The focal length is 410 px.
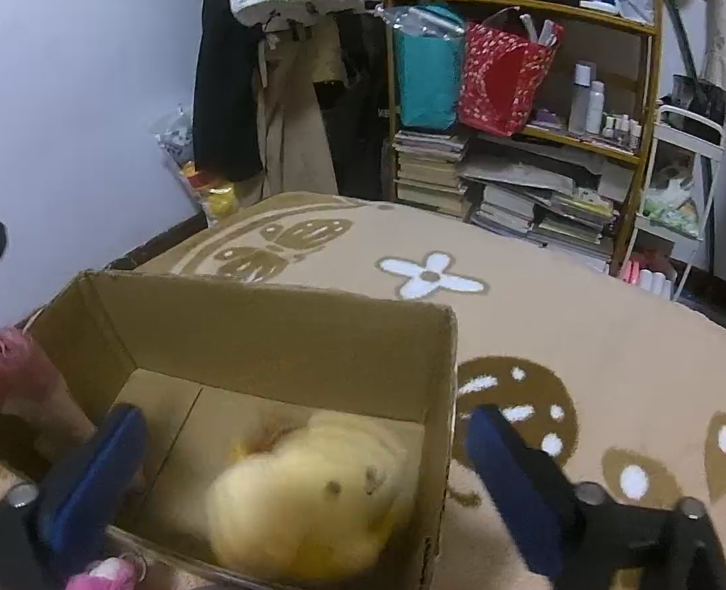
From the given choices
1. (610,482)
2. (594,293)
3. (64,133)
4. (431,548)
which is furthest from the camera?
(64,133)

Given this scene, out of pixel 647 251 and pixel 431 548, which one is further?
pixel 647 251

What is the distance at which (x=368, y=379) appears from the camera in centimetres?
25.4

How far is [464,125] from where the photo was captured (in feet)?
3.36

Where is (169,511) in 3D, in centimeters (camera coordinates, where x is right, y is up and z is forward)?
(-12.0, -14.1, 21.9)

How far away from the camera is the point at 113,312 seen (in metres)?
0.26

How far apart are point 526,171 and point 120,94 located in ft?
3.75

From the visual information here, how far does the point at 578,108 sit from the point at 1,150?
4.872ft

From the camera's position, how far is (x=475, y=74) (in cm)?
84.3

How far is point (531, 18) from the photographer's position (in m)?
0.72

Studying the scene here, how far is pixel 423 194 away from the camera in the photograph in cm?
114.5

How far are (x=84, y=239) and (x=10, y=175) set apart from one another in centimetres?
31.6

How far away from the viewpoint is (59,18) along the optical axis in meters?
0.67

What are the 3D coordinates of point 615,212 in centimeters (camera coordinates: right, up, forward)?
(69.0, 21.7, 95.3)

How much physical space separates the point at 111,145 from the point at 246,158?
405 mm

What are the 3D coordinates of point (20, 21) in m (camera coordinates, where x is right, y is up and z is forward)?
(-0.812, 0.692, 0.579)

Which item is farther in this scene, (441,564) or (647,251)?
(647,251)

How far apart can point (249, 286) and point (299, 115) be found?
0.97 m

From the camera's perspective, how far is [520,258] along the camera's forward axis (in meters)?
0.46

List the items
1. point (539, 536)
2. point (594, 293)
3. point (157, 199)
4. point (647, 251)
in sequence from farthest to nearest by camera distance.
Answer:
1. point (157, 199)
2. point (647, 251)
3. point (594, 293)
4. point (539, 536)

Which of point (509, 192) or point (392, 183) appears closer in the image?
point (509, 192)

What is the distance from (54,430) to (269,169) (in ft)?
3.50

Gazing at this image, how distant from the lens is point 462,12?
2.782 feet
